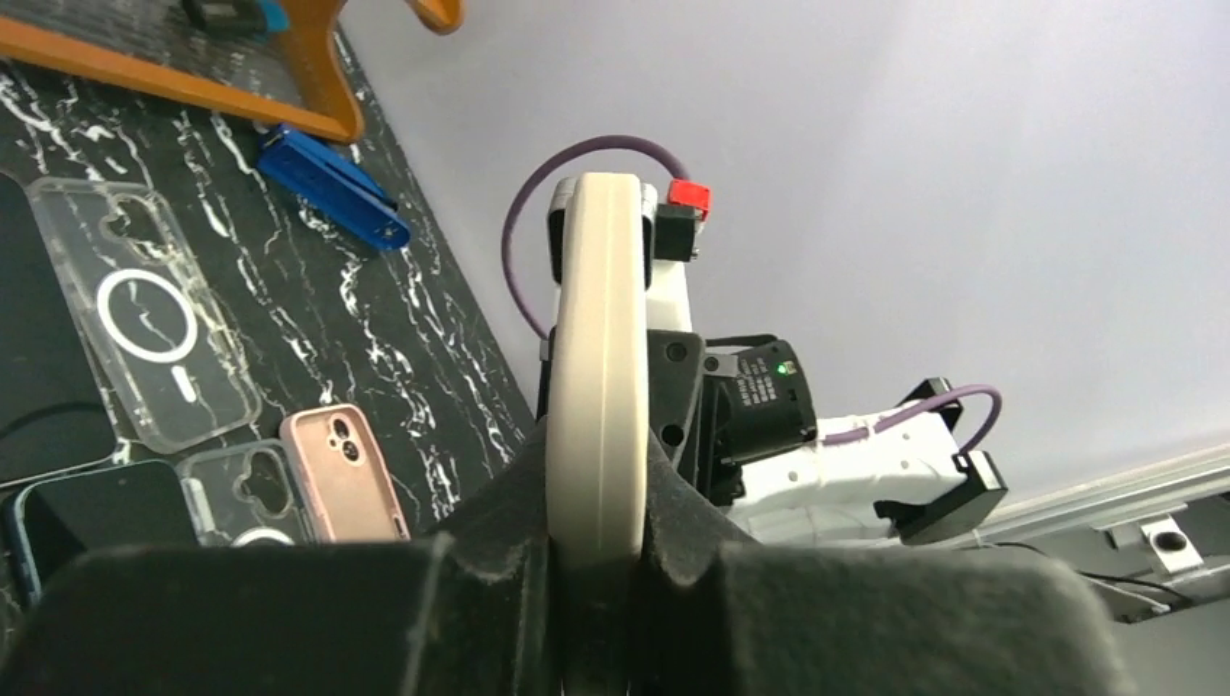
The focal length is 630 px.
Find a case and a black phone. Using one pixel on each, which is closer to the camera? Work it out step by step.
Case: at (168, 351), depth ~ 34.8 cm
Black phone: at (57, 434), depth ~ 27.6 cm
Comparison: 27.6 < 34.8
Closer: black phone
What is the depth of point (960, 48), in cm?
65.8
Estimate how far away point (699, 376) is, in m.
0.235
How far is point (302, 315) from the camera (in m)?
0.465
